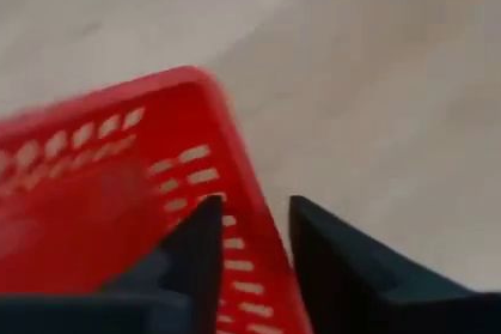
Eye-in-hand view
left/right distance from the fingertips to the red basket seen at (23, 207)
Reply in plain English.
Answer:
Approximately 3.1 inches left.
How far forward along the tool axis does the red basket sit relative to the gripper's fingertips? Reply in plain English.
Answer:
0.9 inches more.
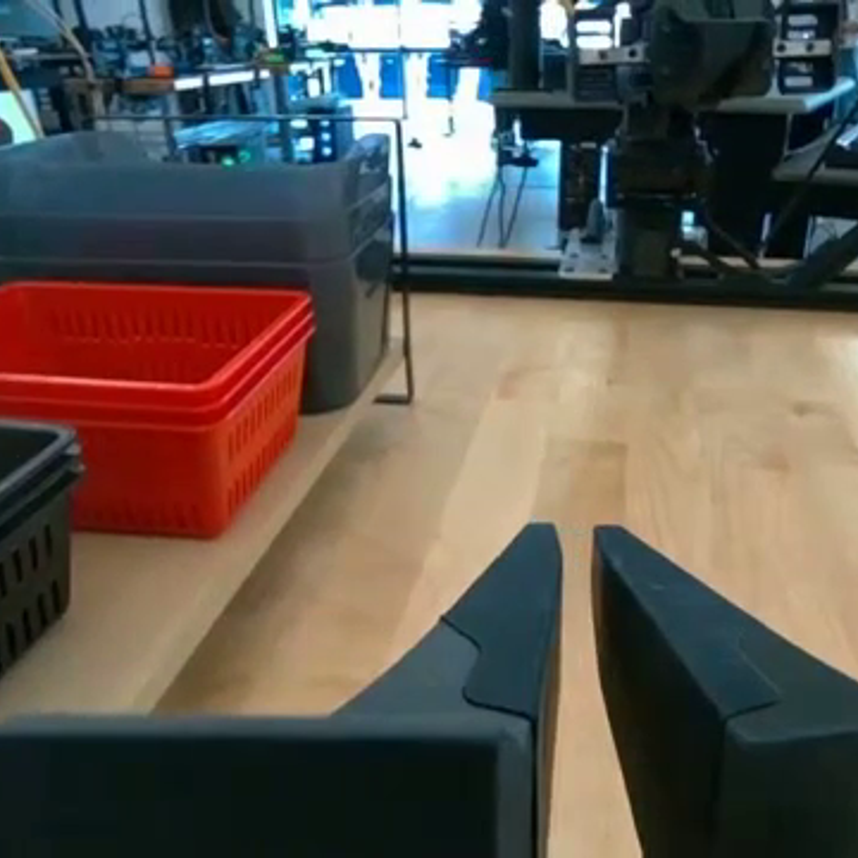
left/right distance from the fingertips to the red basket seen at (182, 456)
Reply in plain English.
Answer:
Approximately 5.2 inches left.
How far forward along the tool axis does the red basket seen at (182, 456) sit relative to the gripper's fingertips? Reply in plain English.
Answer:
6.7 inches more.
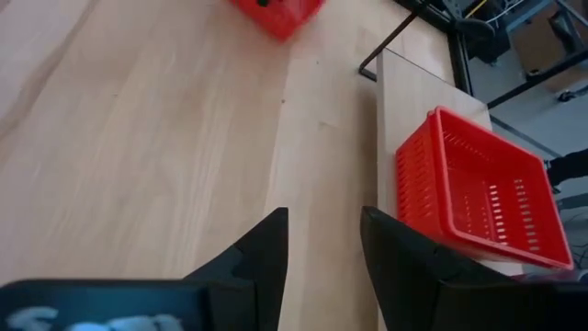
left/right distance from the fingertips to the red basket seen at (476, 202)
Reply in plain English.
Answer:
Approximately 7.4 inches right.
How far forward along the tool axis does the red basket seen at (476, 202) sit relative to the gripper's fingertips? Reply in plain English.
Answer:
7.6 inches more.
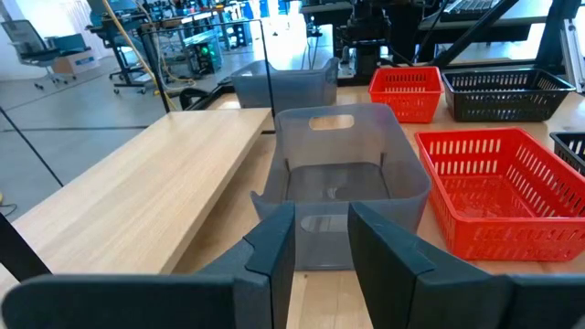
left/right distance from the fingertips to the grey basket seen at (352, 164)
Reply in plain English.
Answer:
Approximately 2.7 inches right.
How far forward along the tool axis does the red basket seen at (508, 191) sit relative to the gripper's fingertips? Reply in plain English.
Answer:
7.9 inches more.
